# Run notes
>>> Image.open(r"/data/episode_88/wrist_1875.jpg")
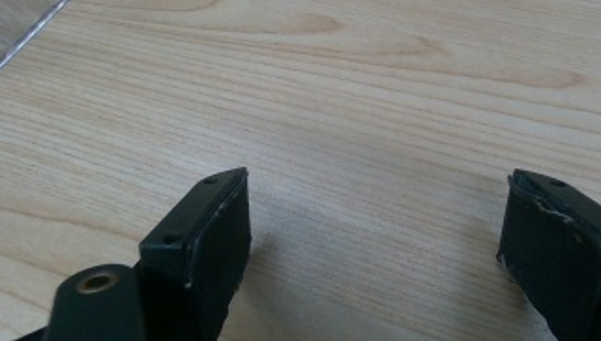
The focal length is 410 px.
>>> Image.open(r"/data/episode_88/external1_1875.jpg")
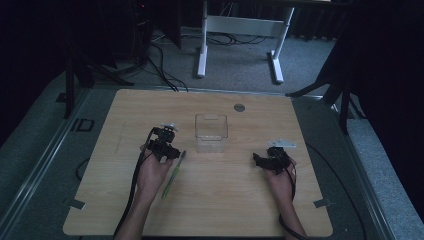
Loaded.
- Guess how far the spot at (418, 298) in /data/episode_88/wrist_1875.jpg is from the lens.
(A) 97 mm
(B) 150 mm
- A
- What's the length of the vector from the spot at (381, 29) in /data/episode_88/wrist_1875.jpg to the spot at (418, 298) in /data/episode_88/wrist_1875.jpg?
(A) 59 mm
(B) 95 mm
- B
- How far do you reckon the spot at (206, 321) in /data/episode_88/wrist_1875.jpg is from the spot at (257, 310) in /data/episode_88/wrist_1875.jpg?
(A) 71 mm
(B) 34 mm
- B
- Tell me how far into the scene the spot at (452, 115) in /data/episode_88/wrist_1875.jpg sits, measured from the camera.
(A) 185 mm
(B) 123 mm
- B
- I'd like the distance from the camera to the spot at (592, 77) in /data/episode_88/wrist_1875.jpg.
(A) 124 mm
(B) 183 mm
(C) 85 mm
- A
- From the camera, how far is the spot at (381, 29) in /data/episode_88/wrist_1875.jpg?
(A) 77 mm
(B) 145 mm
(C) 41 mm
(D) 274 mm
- B
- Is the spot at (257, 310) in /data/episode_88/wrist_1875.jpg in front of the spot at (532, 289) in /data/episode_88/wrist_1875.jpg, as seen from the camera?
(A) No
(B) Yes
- A
